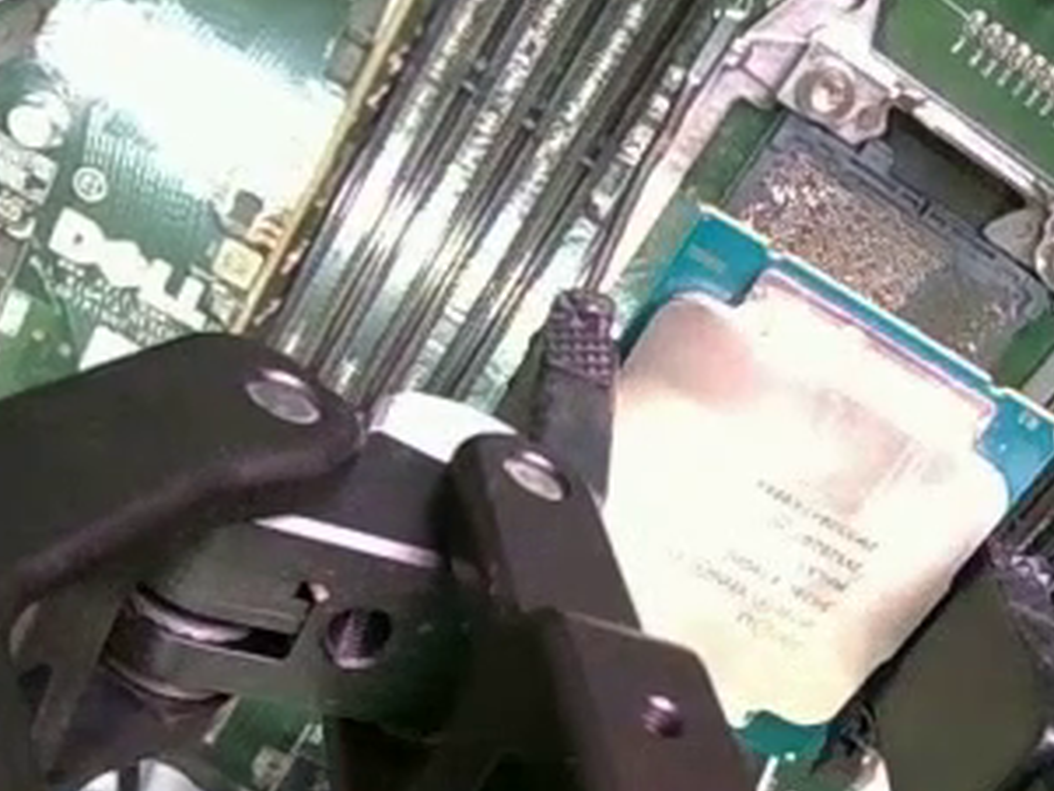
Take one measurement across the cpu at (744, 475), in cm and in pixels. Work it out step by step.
Actual span ≈ 4.2 cm
Edge pixels: (617, 391), (937, 605)
Span in the image = √((937 − 617)² + (605 − 391)²) = 385 px
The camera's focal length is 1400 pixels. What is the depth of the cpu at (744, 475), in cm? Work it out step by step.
Distance = focal length × actual span ÷ span in the image = 1400 × 4.2 ÷ 385 = 15.3 cm
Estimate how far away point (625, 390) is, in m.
0.139
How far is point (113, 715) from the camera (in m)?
0.098
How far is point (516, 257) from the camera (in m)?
0.219
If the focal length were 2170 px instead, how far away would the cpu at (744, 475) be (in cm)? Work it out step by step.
Distance = focal length × actual span ÷ span in the image = 2170 × 4.2 ÷ 385 = 23.7 cm
